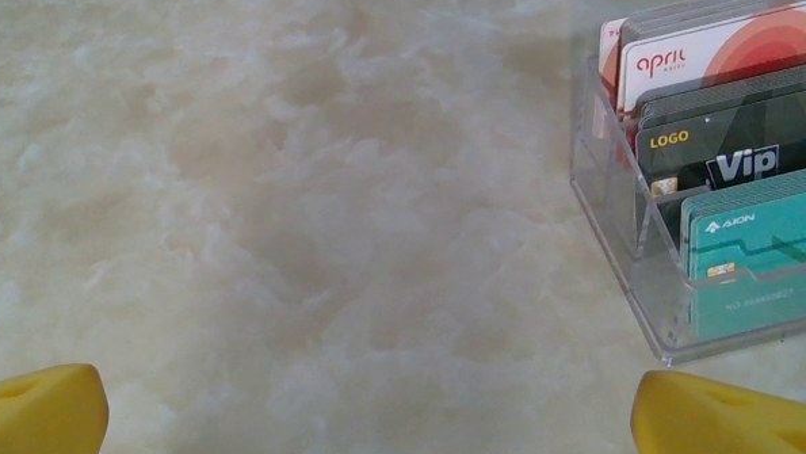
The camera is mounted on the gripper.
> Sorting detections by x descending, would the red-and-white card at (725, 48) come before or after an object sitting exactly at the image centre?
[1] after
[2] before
2
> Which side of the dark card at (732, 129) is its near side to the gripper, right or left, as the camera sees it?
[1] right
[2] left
2
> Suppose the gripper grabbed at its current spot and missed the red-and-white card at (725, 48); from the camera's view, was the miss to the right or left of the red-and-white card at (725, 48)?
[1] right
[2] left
2
